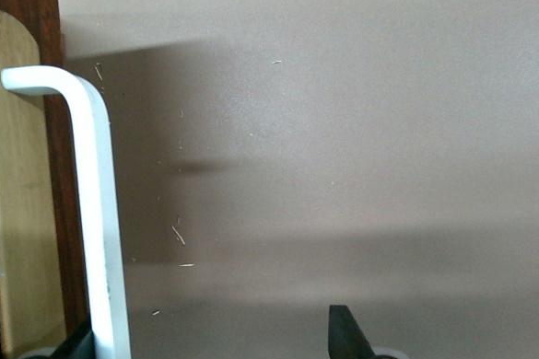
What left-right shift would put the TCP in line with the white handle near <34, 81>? 0.065 meters left
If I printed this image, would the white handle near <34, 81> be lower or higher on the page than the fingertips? higher
